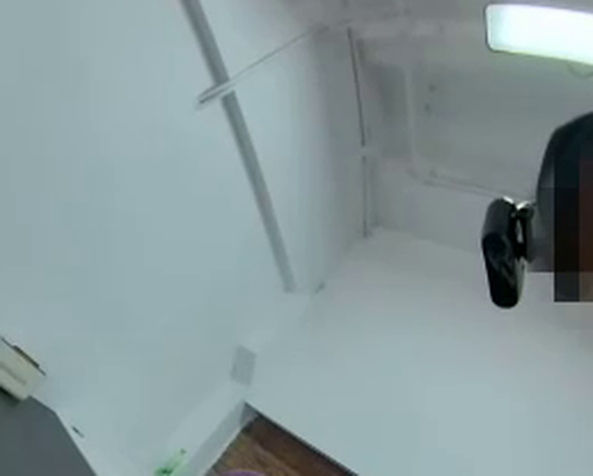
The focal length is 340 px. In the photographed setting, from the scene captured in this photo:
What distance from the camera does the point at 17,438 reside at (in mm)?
551

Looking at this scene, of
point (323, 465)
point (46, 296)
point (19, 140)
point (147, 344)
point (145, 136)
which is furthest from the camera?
point (323, 465)

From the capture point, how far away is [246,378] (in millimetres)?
1869

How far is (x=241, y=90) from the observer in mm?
1475

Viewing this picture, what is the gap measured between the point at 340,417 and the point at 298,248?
98.8 cm

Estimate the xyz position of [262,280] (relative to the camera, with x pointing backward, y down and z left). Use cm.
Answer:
(-192.7, 23.2, 18.6)

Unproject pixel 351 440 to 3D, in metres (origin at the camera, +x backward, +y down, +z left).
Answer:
(-1.615, 1.021, -0.331)

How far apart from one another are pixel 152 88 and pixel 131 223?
19.58 inches

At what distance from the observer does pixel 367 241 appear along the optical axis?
2.73 meters

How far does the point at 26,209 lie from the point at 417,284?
224.0 cm

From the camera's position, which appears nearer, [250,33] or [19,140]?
[19,140]

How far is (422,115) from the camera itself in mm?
2217

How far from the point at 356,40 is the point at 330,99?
1.431 feet

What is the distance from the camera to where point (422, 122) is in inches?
88.47

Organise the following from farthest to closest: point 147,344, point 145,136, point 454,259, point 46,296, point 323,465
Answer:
1. point 454,259
2. point 323,465
3. point 147,344
4. point 145,136
5. point 46,296

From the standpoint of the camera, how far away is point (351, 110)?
7.294 ft

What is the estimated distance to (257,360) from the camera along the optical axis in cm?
187.9

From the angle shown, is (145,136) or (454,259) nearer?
(145,136)

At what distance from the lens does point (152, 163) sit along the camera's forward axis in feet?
4.03

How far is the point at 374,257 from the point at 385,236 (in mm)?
244

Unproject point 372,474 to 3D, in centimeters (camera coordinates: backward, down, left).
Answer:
(-146.9, 112.6, -43.4)

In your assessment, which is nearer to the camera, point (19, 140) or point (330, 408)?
point (19, 140)

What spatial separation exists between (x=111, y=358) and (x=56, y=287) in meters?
0.41
